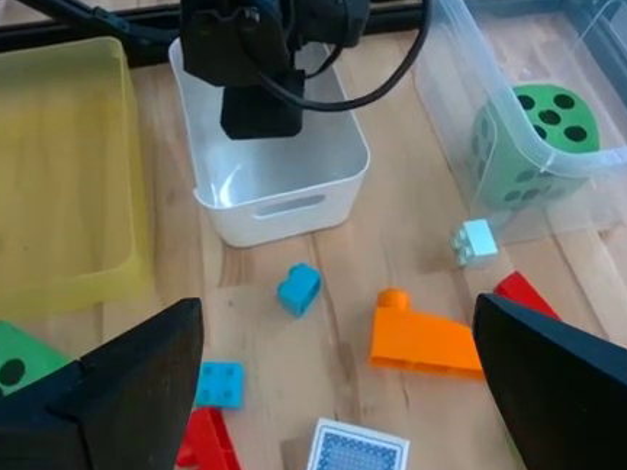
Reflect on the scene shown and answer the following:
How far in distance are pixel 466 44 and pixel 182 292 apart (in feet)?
0.971

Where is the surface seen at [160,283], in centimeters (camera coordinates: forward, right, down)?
(40.3, -13.2, 4.2)

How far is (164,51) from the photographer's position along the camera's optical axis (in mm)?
520

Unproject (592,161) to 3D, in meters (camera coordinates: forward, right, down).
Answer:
(0.281, 0.165, -0.043)

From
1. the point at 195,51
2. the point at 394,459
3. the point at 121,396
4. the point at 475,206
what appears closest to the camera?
the point at 121,396

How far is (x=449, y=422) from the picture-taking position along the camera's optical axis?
0.350 meters

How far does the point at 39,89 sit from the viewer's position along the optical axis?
19.38 inches

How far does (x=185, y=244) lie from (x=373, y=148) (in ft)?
0.673

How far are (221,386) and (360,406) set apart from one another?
4.16 inches

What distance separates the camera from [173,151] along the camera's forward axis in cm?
47.1

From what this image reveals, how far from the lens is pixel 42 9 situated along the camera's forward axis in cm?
44.6

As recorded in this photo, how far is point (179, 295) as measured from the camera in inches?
15.67

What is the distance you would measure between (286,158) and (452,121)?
15.7cm

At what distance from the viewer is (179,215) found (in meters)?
0.436

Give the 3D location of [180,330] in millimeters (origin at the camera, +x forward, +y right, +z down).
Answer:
(88, -25, 18)

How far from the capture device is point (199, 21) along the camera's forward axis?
0.805 feet

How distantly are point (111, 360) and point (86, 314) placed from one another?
1.174ft

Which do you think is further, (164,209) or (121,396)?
(164,209)

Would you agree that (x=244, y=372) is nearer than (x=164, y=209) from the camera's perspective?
Yes

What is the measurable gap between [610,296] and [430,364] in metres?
0.178

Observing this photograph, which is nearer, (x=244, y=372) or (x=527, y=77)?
(x=244, y=372)

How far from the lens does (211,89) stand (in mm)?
475

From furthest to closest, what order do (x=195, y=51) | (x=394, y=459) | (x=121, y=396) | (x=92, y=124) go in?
(x=92, y=124), (x=394, y=459), (x=195, y=51), (x=121, y=396)
